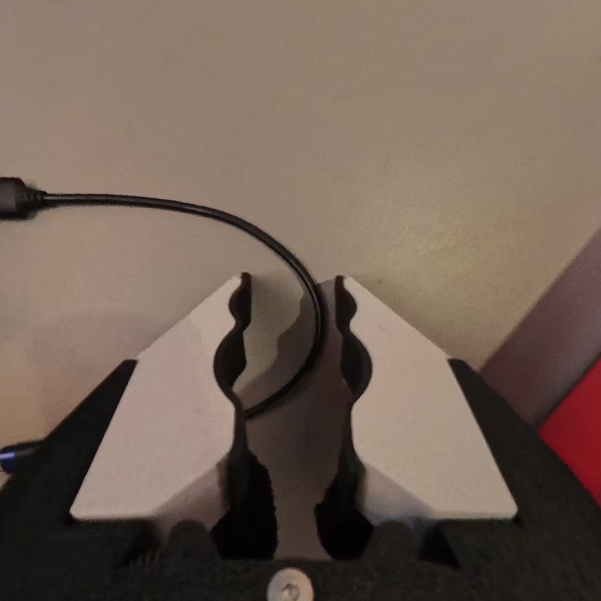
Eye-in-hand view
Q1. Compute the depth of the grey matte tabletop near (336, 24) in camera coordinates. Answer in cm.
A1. 15.9 centimetres

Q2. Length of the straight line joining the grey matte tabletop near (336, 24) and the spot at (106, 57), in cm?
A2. 8.8 centimetres

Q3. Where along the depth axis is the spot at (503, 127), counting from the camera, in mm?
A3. 160 millimetres

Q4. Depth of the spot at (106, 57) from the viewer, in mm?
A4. 155 millimetres

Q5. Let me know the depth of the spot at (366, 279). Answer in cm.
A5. 15.8 centimetres

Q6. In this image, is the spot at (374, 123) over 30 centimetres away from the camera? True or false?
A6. false

